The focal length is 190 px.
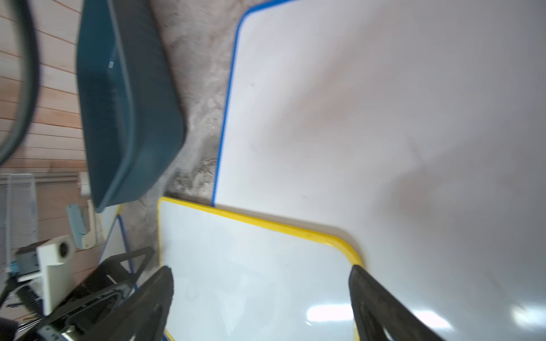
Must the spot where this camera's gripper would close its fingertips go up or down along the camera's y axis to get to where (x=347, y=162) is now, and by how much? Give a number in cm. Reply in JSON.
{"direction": "up", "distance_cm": 5.5}

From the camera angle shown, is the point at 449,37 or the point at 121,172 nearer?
the point at 449,37

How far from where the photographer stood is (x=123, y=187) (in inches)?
11.02

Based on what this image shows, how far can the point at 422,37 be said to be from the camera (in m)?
0.110

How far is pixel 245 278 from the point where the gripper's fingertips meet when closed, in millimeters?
129

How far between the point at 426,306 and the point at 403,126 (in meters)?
0.099

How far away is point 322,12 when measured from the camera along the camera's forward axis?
146 millimetres

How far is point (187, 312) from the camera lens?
0.945ft

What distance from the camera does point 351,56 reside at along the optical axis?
0.440 feet

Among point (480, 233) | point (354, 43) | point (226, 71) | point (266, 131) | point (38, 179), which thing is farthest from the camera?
point (38, 179)

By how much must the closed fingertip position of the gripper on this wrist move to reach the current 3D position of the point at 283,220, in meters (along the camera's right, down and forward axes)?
(0.019, -0.006, 0.078)

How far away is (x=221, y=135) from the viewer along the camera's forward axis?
0.746ft

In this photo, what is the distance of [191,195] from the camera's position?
0.904 feet

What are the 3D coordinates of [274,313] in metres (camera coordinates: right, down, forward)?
(0.012, 0.130, 0.183)

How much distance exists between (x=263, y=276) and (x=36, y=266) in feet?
0.964

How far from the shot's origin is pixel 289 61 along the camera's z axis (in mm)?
166

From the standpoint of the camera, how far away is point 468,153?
9.9cm

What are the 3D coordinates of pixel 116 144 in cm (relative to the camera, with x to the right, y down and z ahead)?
(-31.1, -4.7, 40.9)

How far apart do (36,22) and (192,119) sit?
36.7 centimetres

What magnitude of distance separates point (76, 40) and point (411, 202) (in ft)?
1.996

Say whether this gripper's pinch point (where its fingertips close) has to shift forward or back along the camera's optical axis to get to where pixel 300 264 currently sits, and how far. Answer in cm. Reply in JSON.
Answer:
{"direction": "forward", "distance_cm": 6.9}

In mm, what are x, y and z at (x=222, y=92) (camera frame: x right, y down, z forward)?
(-48, -84, 228)

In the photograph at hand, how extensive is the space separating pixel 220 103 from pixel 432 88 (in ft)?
0.636

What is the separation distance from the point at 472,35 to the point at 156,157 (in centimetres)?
30.5

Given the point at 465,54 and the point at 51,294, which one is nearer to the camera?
the point at 465,54

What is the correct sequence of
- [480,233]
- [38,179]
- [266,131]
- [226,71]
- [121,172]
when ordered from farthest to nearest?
[38,179] → [121,172] → [226,71] → [266,131] → [480,233]

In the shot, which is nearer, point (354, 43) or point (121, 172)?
point (354, 43)
